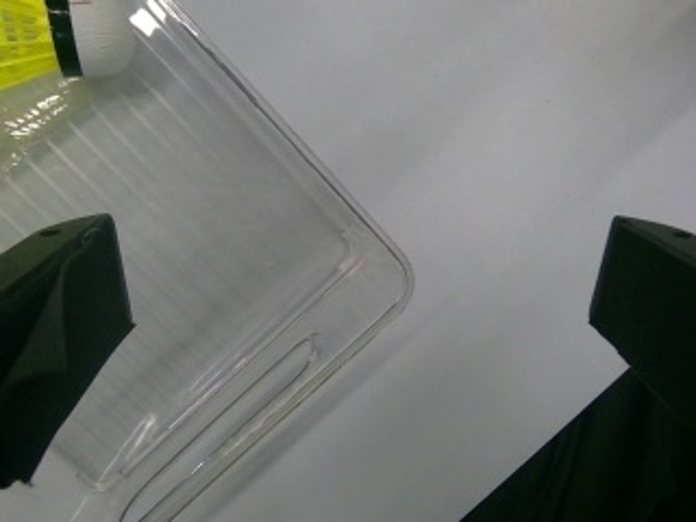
more remote of pixel (681, 373) and pixel (290, 444)	pixel (290, 444)
pixel (409, 196) camera distance	195 mm
further back: pixel (612, 312) or pixel (520, 477)	pixel (520, 477)
pixel (427, 55) range from camera	187 mm
pixel (151, 494) depth value	198 mm
real distance pixel (681, 373) to pixel (520, 477)	173 mm
line length pixel (290, 444) to pixel (612, 312)	154 mm
